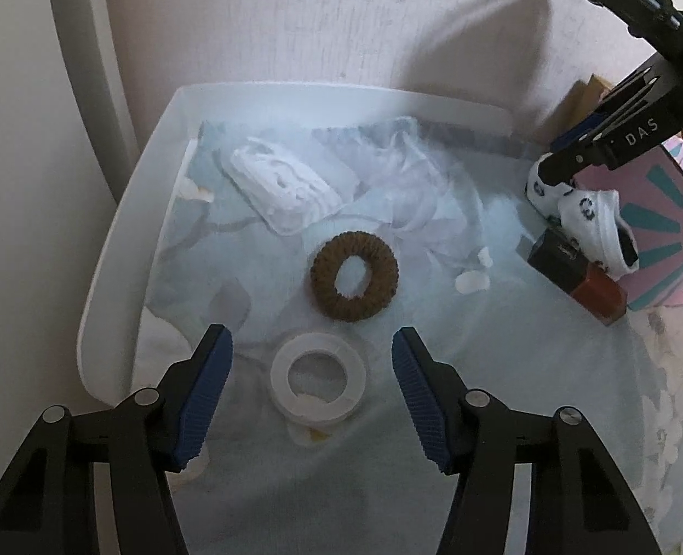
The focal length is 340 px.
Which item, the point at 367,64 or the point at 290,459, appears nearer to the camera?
the point at 290,459

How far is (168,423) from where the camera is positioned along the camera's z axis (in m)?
0.07

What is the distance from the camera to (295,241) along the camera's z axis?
0.20 metres

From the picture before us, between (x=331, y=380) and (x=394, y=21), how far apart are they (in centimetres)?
23.5

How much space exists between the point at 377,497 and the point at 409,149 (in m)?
0.24

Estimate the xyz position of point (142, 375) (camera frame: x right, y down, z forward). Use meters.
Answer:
(-0.106, 0.054, 0.153)

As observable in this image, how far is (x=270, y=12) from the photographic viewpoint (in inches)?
6.63

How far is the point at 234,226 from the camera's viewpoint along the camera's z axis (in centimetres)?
20.1

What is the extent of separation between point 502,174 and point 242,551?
12.82 inches

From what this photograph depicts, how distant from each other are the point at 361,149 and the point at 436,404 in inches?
8.32

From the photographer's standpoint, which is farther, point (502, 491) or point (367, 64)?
point (367, 64)

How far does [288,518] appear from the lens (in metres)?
0.13

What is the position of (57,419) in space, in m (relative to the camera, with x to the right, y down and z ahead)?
(-0.071, 0.038, 0.057)

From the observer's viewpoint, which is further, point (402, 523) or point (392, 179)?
point (392, 179)

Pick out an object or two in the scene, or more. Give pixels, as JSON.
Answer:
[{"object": "brown fuzzy hair tie", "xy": [355, 275]}, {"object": "white plastic ring", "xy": [317, 383]}]

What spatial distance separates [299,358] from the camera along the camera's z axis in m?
0.17

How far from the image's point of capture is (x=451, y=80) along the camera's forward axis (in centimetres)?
22.3

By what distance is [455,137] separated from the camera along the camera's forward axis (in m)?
0.26
